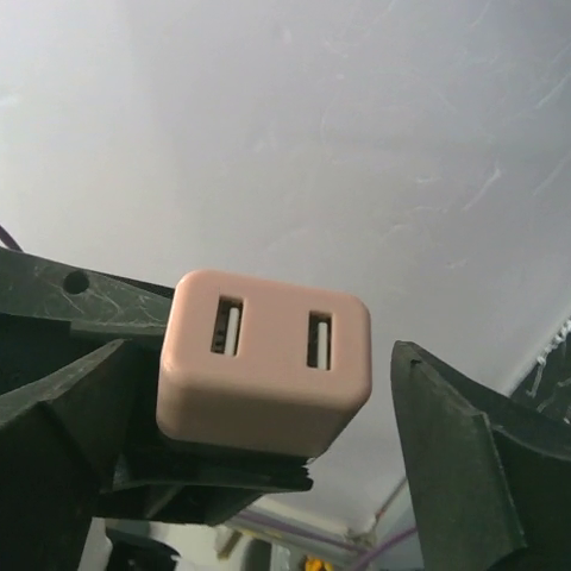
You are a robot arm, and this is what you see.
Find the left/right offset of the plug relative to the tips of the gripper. 3 mm to the right
